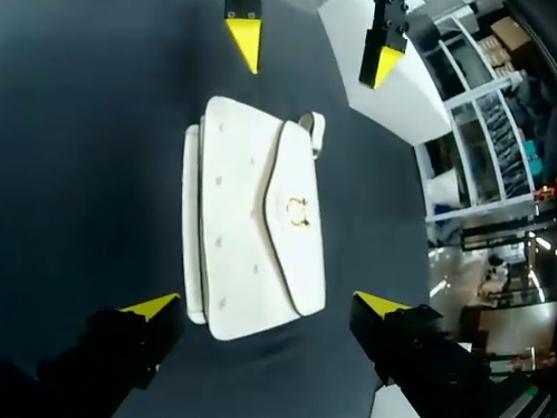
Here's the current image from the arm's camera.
In camera coordinates, pixel (x=240, y=381) has a depth of 204 millimetres.
When pixel (x=180, y=247) and pixel (x=237, y=324) are compared by camera distance, the farther is pixel (x=180, y=247).
The range from the camera to pixel (x=393, y=38) is 124 millimetres.
Relative to the camera, pixel (x=281, y=34) sits at a depth of 360 millimetres.
From the viewpoint of this photo, pixel (x=278, y=345) is 240 millimetres away.
